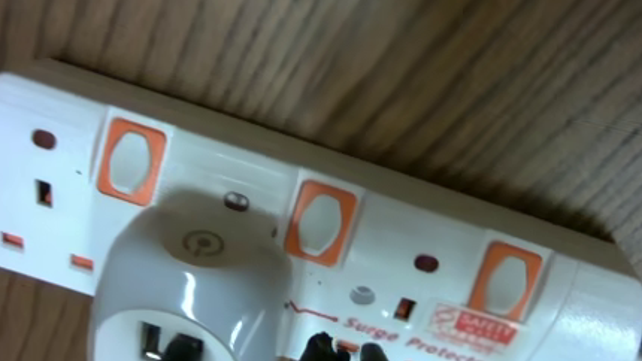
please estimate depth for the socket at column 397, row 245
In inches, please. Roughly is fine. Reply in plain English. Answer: Roughly 5 in from the viewpoint.
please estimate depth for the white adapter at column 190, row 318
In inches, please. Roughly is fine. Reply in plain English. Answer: Roughly 4 in from the viewpoint.
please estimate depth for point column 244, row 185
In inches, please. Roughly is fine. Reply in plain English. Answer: Roughly 5 in from the viewpoint.
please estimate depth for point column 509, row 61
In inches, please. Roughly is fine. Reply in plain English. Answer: Roughly 5 in from the viewpoint.
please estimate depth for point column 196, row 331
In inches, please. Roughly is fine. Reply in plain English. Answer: Roughly 4 in from the viewpoint.
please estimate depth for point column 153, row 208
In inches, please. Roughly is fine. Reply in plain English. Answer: Roughly 5 in from the viewpoint.
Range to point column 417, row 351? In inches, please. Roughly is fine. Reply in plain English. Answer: 6 in from the camera.
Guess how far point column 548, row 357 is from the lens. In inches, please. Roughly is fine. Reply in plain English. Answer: Depth: 5 in.
